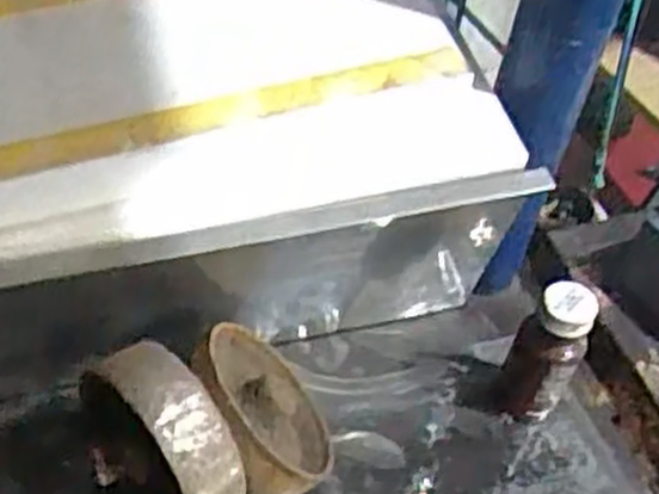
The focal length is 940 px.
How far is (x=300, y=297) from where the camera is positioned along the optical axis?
0.54 m

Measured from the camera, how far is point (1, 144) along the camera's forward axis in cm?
42.7

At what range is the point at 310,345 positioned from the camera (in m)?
0.58

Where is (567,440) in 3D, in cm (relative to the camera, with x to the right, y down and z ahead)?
(13.4, 11.2, 54.6)

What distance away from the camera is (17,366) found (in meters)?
0.52

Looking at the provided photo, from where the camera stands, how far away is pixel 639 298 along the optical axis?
1.979ft

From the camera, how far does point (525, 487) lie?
527 mm

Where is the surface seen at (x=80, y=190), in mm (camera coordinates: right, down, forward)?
(-115, -26, 430)

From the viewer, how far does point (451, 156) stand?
0.48m

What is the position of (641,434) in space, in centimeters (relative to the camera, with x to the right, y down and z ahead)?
(18.1, 11.2, 56.8)

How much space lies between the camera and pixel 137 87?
457 mm

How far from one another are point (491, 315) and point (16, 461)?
30.8 cm

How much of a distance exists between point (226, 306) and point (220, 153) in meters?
0.10

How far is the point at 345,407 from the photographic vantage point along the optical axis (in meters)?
0.55
